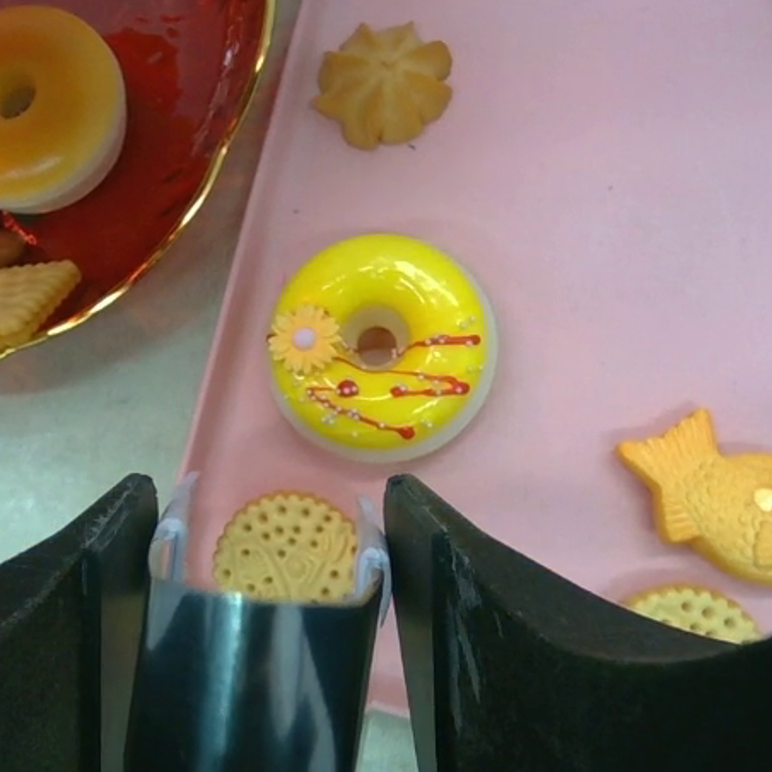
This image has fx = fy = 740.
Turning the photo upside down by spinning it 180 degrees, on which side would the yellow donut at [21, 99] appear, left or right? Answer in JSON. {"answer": "right"}
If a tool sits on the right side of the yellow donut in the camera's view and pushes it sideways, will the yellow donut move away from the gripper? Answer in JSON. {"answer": "yes"}
